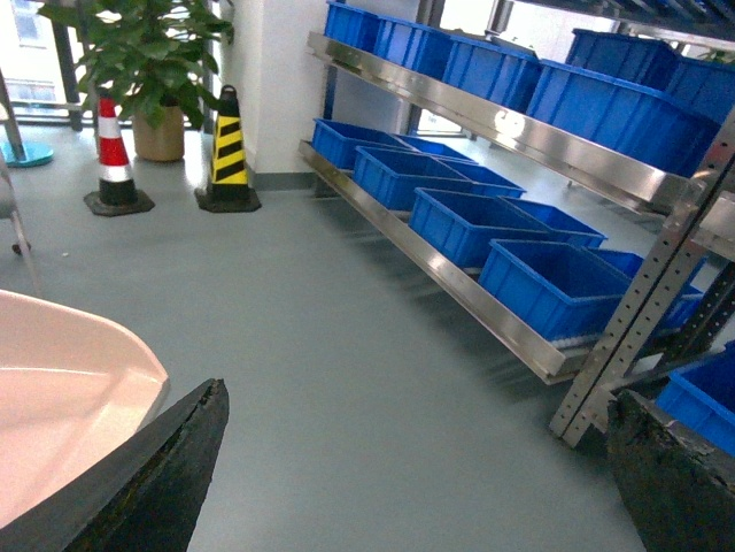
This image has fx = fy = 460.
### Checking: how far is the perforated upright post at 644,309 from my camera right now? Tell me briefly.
4.2 ft from the camera.

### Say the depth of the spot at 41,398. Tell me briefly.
Maybe 0.7 ft.

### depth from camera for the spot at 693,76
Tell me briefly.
It's about 4.3 ft away.

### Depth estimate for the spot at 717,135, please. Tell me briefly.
Roughly 3.6 ft.

